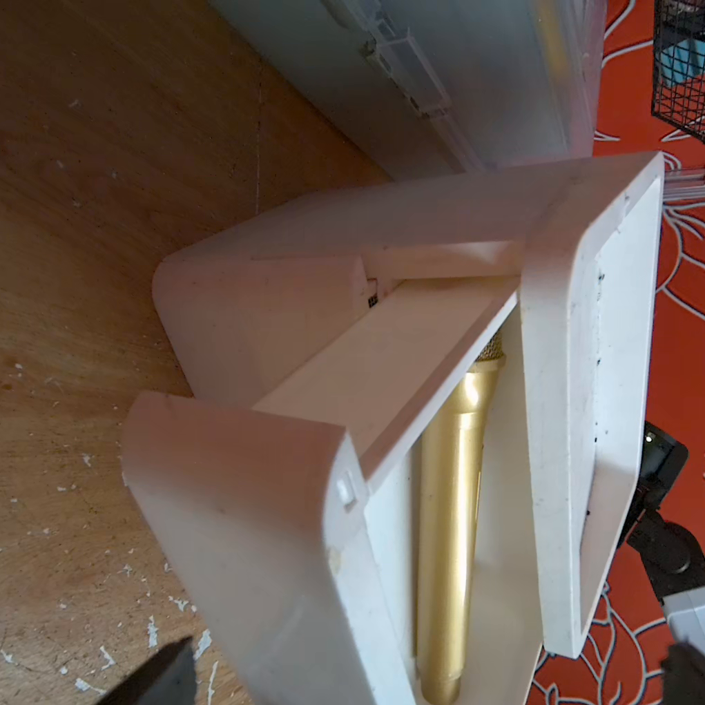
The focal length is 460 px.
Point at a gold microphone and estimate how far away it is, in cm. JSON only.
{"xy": [454, 436], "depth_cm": 24.5}
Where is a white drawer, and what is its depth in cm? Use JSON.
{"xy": [270, 481], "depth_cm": 10.3}
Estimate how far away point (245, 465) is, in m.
0.108
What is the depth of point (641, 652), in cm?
76.0
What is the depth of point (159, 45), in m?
0.279
